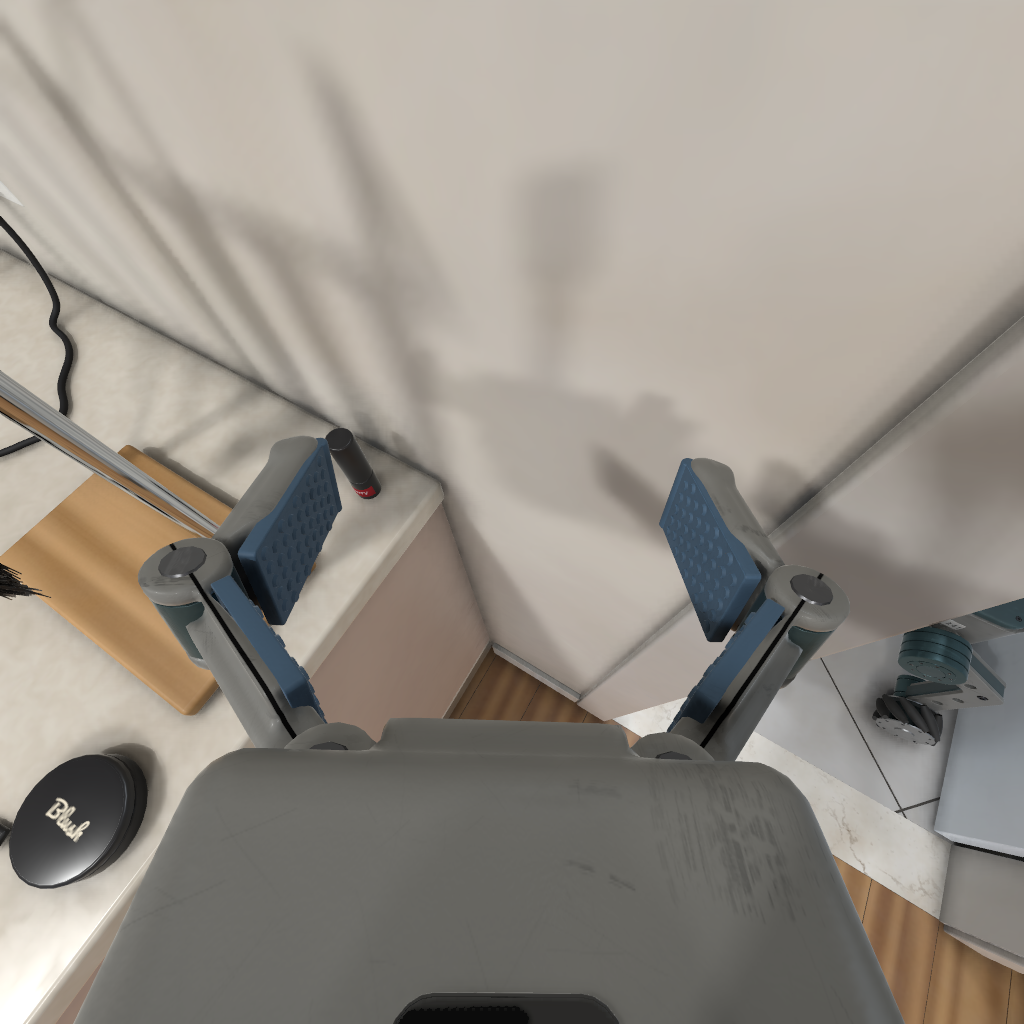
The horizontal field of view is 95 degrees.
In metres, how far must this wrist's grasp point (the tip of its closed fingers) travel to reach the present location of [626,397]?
0.097

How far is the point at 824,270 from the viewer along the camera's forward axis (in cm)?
12.7

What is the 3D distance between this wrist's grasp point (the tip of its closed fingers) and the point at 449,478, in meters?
0.267

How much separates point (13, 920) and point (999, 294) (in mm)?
534

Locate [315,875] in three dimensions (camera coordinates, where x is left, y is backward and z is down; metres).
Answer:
(0.018, -0.044, 0.034)

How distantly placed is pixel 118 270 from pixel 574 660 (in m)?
0.713

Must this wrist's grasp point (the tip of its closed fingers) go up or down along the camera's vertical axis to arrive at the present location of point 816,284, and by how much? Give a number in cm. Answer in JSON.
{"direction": "up", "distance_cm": 5.5}

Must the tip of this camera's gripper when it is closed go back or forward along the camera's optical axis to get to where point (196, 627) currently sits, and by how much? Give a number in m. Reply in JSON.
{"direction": "back", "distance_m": 0.049}

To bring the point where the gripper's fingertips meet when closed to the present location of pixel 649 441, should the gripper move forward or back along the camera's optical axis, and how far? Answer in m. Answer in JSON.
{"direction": "forward", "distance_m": 0.086}

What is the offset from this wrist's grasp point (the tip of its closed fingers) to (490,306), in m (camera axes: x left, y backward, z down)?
(0.007, -0.070, -0.081)

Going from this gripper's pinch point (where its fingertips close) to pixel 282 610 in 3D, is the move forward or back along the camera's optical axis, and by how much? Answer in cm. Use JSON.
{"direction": "back", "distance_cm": 3.0}

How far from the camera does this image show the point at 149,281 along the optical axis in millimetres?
400

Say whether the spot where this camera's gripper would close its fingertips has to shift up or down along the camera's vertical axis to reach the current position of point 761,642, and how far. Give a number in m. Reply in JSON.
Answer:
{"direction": "down", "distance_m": 0.032}

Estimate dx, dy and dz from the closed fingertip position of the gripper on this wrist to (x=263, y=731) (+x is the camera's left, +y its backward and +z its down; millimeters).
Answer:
(37, 63, 43)

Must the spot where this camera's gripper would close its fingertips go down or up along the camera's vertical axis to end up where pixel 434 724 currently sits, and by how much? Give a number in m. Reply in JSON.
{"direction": "down", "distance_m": 0.036}

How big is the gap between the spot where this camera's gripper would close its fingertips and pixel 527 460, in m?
0.166

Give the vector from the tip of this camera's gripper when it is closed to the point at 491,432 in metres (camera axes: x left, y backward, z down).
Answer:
(0.011, -0.160, -0.041)

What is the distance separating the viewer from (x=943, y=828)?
2.999ft

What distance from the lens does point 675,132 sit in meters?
0.120

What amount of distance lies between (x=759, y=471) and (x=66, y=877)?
1.437ft
